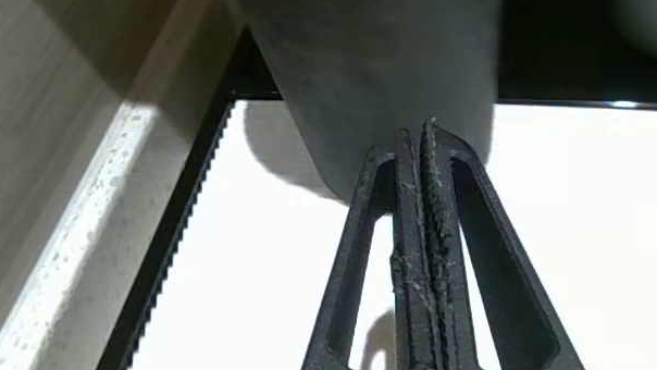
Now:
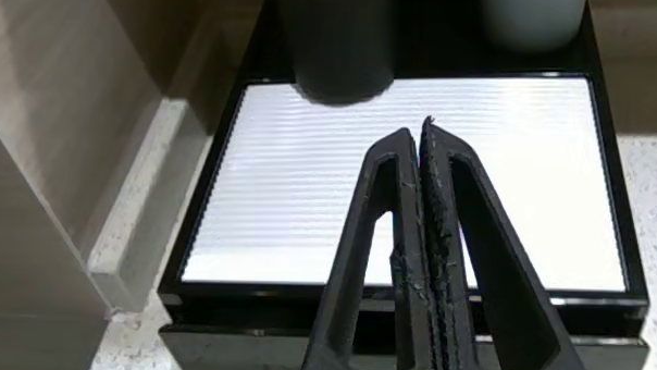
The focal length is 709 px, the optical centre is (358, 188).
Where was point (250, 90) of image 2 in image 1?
[239, 107]
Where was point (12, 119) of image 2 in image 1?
out of view
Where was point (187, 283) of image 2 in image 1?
out of view
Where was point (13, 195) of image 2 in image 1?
out of view
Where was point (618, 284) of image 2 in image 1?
out of view
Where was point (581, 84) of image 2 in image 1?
out of view
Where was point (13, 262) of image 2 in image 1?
out of view
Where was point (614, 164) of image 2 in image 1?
out of view
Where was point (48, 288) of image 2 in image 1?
out of view
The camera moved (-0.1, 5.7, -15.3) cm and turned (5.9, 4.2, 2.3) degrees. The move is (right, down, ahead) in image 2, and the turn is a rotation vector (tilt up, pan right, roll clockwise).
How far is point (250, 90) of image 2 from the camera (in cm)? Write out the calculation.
Same point in image 1: (239, 107)
Lens distortion: small
Corrected for the turn = (239, 107) rotated by (-5.9, -4.2, -2.3) degrees = (184, 186)
Disparity in y = 186 - 90 = 96 px
Pixels from centre = 186 - 188 = -2 px
Depth = (focal length × move down - pixels from centre × move ahead) / disparity = (709 × 5.7 - (-2) × (-15.3)) / 96 = (4041.3 - 30.6) / 96 = 4010.7 / 96 = 41.8 cm
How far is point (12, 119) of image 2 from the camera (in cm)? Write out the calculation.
Same point in image 1: out of view, so can't triangulate
Depth ≈ 30.5 cm
